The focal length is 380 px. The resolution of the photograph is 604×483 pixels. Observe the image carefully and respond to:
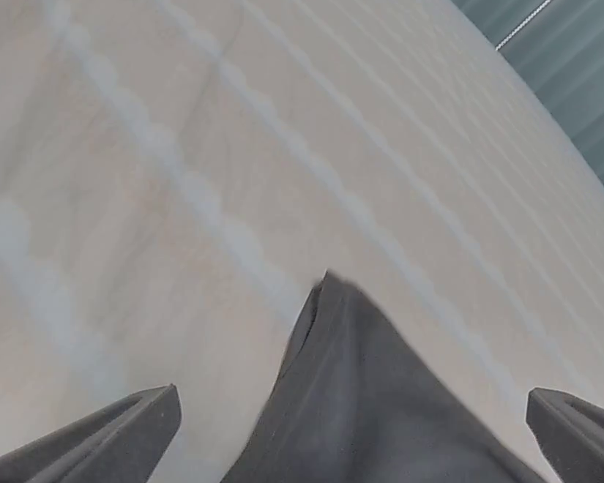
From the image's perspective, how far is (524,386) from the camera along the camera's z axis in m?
0.225

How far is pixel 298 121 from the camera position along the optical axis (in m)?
0.232

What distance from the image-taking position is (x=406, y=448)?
152mm

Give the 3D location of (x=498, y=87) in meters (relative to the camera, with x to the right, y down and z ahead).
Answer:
(0.369, -0.291, 0.619)

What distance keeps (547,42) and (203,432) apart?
4.760 feet

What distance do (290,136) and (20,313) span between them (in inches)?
6.48

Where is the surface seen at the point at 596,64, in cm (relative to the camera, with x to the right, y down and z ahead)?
(97.9, -59.2, 95.5)

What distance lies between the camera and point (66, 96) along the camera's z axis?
152mm

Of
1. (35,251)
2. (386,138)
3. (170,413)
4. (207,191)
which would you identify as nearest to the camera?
(170,413)

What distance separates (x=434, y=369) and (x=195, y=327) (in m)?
0.127

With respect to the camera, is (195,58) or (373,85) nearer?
(195,58)

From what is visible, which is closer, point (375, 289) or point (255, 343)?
point (255, 343)

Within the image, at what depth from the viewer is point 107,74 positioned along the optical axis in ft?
0.557

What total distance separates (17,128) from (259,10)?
21.9 centimetres

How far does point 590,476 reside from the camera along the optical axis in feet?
0.190

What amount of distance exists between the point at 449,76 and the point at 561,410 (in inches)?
19.35

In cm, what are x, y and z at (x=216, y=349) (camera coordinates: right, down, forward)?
(-3.3, 4.1, 14.1)

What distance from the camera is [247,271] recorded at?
16.4cm

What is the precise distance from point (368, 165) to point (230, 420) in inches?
7.12

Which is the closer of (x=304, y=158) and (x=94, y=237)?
(x=94, y=237)

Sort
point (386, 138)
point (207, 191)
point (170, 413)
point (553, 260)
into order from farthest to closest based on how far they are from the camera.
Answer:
point (553, 260), point (386, 138), point (207, 191), point (170, 413)

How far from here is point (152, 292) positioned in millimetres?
139

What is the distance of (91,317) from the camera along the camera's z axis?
12.3 cm
